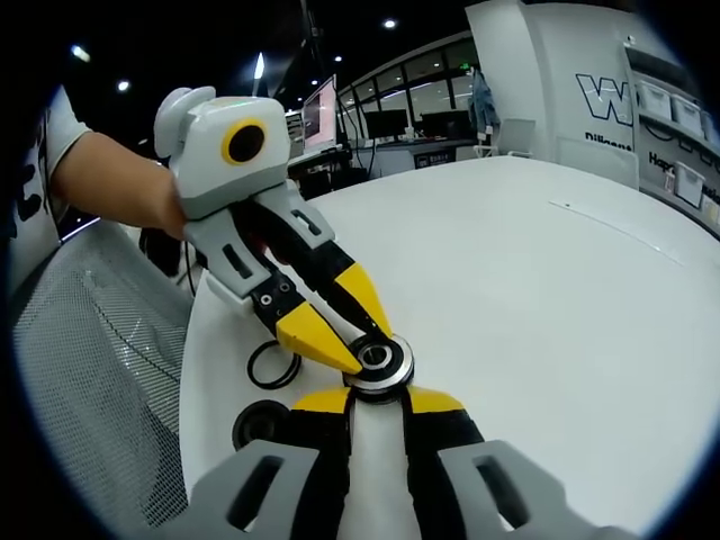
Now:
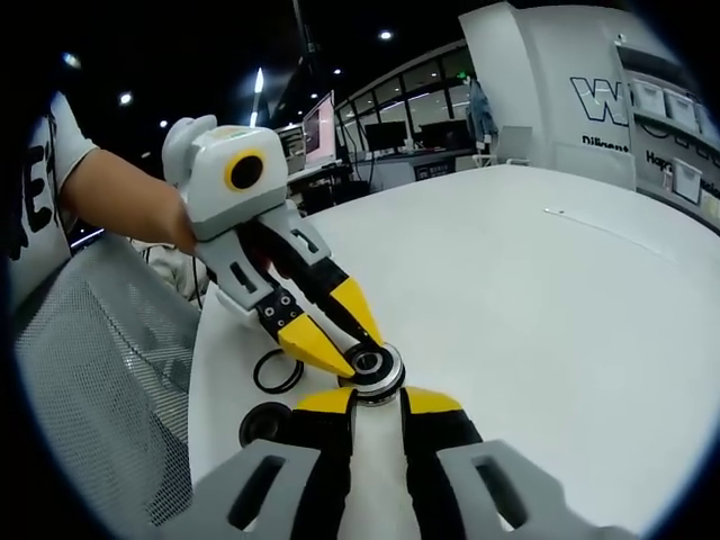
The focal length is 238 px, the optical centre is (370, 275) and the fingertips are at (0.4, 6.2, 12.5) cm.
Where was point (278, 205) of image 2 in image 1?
[277, 184]
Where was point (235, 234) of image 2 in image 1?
[229, 214]
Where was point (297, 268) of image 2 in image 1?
[299, 250]
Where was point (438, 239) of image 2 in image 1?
[443, 226]
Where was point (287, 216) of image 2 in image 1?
[287, 196]
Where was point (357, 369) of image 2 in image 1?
[364, 364]
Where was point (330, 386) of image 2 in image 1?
[333, 383]
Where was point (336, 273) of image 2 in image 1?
[341, 258]
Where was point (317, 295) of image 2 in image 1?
[320, 282]
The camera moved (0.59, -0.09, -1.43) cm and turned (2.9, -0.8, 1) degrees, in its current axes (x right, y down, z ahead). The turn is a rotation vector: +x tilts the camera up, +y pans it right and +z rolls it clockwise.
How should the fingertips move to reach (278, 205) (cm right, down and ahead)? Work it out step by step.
In image 1: (277, 184)
Lens distortion: too large to triangulate
Estimated depth ≈ 15.5 cm
Right of the camera ≈ -6.5 cm
Down from the camera ≈ -5.0 cm
From the fingertips = (right, down, depth) - fingertips = (-6.5, -5.0, 15.5) - (0.4, 6.2, 12.5) = (-6.9, -11.2, 3.0) cm
Between the fingers? no
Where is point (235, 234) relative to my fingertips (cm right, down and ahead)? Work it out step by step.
In image 1: (229, 214)
Lens distortion: too large to triangulate
Estimated depth ≈ 13.7 cm
Right of the camera ≈ -8.8 cm
Down from the camera ≈ -2.7 cm
From the fingertips = (right, down, depth) - fingertips = (-8.8, -2.7, 13.7) - (0.4, 6.2, 12.5) = (-9.2, -8.9, 1.2) cm
Between the fingers? no
